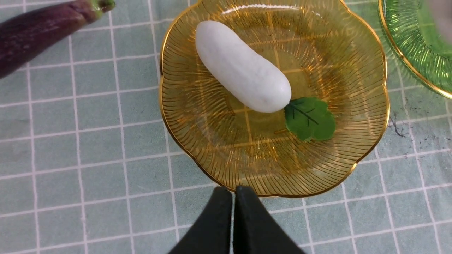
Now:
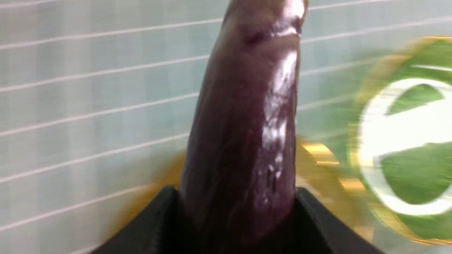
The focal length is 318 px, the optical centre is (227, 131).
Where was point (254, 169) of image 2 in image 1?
moved
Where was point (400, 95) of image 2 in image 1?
out of view
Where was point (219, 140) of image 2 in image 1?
moved
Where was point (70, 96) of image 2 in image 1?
out of view
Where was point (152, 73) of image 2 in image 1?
out of view
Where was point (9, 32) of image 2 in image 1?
out of view
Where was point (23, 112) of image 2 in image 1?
out of view
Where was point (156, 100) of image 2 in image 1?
out of view
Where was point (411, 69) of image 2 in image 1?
out of view
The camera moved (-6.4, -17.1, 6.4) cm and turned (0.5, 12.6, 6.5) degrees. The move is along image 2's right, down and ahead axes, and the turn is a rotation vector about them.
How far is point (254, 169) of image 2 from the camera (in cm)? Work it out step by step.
In image 1: it moved, so can't triangulate
Depth by eye ≈ 8.2 cm
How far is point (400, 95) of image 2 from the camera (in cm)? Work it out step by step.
In image 1: out of view, so can't triangulate
Depth by eye ≈ 39.7 cm
